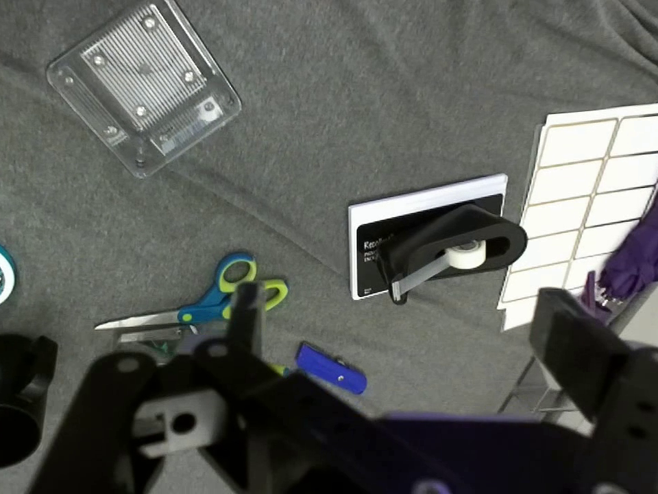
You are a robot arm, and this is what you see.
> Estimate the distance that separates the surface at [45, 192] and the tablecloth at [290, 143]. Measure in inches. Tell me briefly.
9.0 inches
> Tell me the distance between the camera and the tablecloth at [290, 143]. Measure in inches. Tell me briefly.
Around 19.4 inches.
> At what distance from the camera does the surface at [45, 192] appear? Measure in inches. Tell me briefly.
Estimated at 17.4 inches.
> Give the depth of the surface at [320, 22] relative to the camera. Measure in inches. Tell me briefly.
Its depth is about 17.6 inches.
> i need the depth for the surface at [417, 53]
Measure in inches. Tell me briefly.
19.2 inches.
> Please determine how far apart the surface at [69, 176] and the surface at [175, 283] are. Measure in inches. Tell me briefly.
I'd say 5.9 inches.
